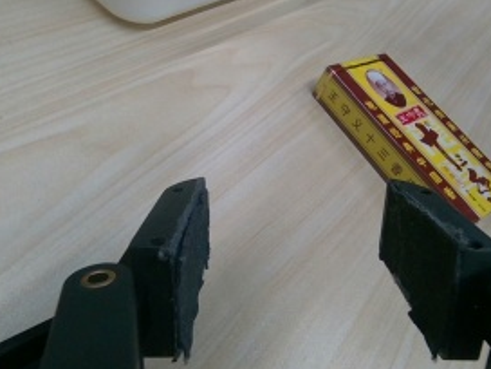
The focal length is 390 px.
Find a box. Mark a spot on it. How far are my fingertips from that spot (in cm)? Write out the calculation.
Where the fingertips would meet: at (295, 210), depth ≈ 11.4 cm
Box: at (412, 141), depth ≈ 21.8 cm
Forward = object depth - fingertip depth = 21.8 - 11.4 = 10.4 cm
Right of the fingertips ≈ 7.4 cm
Down from the fingertips ≈ -3.1 cm
Straight-line distance = sqrt(forward^2 + right^2 + down^2) = sqrt(10.4^2 + 7.4^2 + (-3.1)^2) = 13.1 cm
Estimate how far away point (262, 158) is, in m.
0.21
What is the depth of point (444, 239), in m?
0.07
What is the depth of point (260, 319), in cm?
16.1
